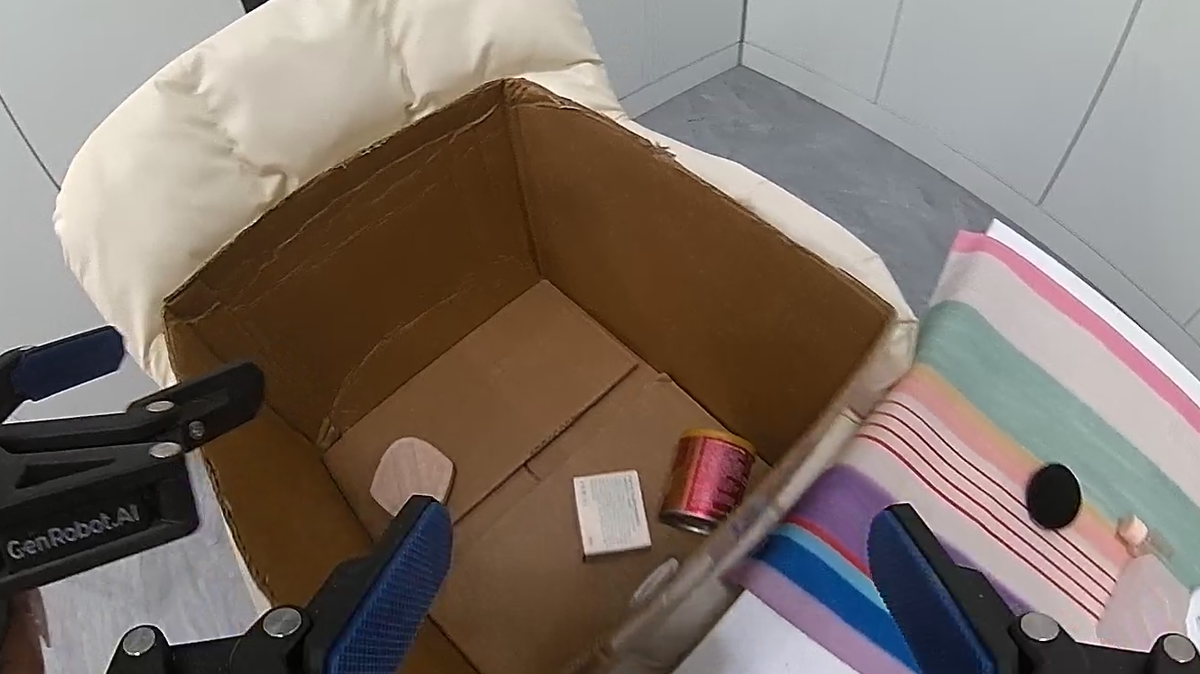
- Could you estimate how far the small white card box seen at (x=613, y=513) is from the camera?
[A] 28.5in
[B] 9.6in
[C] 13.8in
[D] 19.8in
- [C]
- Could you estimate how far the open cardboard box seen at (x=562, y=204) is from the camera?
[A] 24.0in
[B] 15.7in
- [B]
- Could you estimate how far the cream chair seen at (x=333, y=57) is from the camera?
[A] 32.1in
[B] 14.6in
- [B]
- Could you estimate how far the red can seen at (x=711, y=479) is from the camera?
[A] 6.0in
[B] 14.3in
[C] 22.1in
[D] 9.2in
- [B]
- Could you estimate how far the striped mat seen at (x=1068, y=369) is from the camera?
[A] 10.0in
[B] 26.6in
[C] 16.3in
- [C]
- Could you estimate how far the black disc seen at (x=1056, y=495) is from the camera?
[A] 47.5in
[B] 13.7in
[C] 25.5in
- [B]
